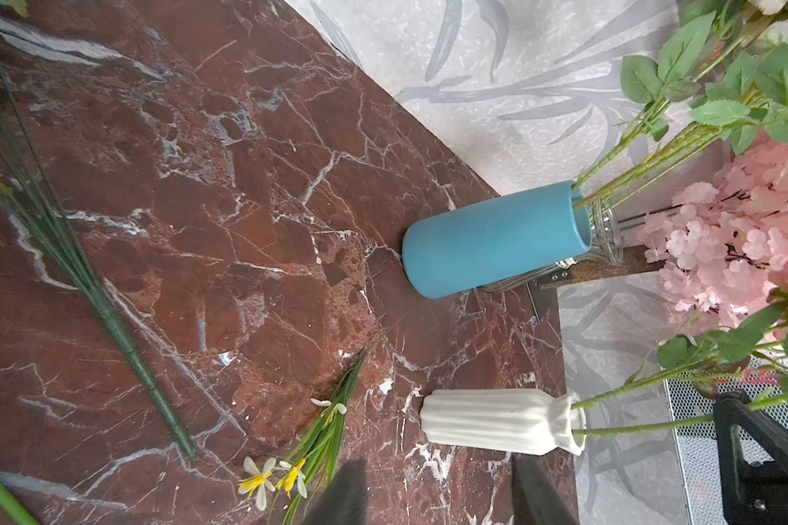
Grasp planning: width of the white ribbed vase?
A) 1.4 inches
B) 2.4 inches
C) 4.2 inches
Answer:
B
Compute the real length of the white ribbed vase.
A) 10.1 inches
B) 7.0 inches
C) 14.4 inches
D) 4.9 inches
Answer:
B
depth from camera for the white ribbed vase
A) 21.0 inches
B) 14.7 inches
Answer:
B
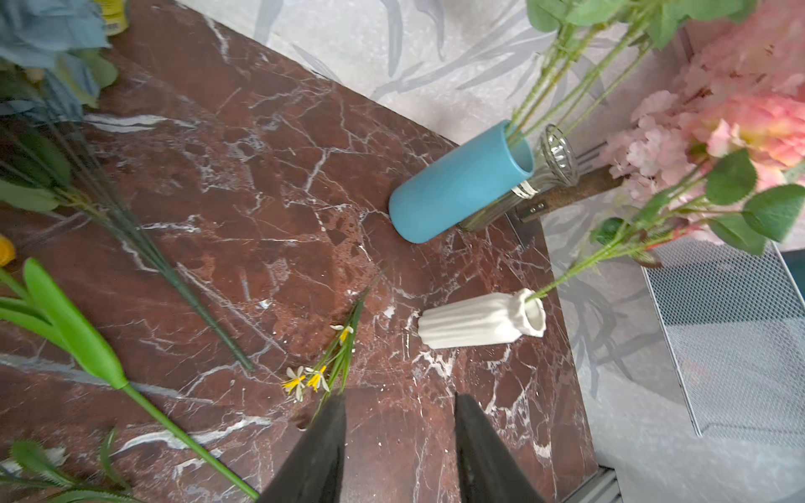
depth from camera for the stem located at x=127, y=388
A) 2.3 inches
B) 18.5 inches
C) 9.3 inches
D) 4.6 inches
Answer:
C
